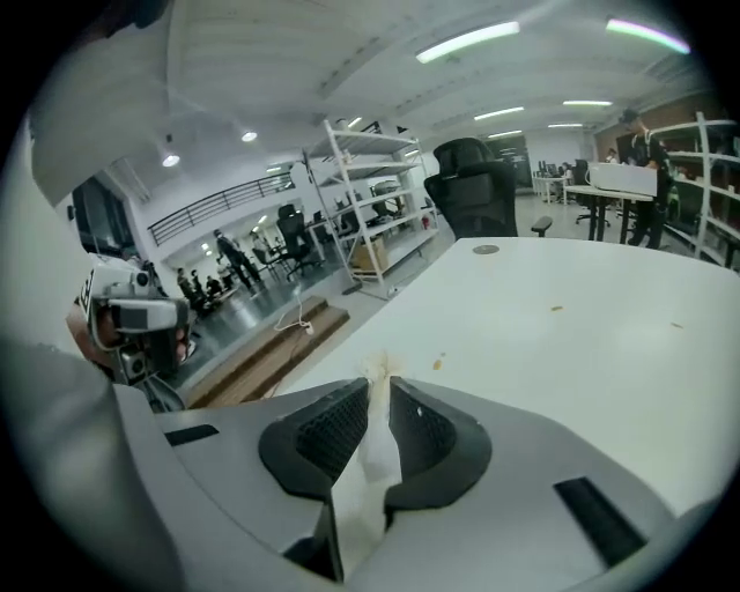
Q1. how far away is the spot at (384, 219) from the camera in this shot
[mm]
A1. Roughly 2375 mm from the viewpoint.

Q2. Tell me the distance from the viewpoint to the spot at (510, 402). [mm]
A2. Maybe 101 mm.

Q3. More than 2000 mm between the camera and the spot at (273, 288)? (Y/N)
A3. Y.

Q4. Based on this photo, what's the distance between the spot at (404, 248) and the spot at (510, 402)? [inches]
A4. Estimated: 110.7 in.

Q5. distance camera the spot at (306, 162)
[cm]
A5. 180.5 cm or so.

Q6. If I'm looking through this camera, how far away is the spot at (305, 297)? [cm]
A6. 218.8 cm, roughly.

